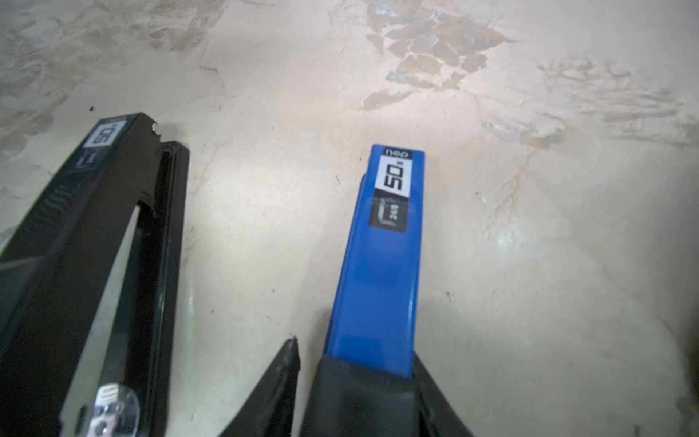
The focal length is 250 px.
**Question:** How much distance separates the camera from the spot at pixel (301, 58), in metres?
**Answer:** 0.182 m, roughly.

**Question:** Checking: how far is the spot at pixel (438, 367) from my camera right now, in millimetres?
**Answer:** About 102 mm from the camera.

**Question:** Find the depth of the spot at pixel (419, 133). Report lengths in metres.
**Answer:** The depth is 0.149 m.

